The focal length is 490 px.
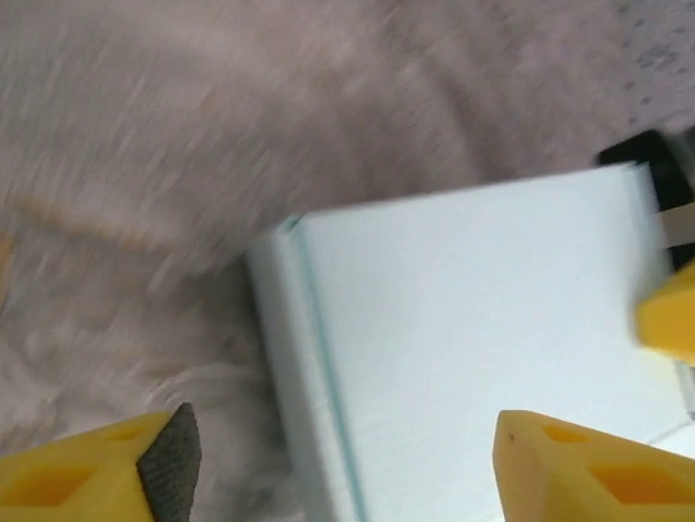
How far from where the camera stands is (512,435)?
0.084 metres

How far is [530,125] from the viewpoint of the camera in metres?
0.383

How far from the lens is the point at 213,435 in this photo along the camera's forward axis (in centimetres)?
15.4

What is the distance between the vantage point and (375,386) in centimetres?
13.1

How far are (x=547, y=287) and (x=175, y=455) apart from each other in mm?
130

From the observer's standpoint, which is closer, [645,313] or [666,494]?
[666,494]

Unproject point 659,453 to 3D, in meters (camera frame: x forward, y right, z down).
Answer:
(0.072, 0.045, 0.028)

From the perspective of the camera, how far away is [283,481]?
0.175 metres

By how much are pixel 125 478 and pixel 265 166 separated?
127mm

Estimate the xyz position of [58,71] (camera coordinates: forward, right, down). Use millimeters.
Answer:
(123, -75, -49)

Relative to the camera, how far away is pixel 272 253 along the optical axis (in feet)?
0.436

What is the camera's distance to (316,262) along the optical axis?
5.12 inches

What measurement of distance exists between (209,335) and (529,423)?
0.338 feet

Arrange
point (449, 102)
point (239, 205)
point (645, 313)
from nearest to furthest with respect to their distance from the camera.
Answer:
1. point (239, 205)
2. point (645, 313)
3. point (449, 102)

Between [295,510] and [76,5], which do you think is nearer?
[76,5]

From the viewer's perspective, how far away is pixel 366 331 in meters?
0.132

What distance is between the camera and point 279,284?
0.430 feet

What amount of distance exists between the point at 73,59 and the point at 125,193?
1.45 inches

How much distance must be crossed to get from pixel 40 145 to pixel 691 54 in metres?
0.815

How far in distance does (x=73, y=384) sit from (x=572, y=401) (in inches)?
5.99

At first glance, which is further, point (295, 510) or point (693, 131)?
point (693, 131)

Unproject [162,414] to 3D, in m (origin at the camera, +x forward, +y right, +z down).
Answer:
(0.086, -0.032, 0.027)

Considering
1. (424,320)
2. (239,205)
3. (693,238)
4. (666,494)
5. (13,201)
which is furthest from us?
(693,238)
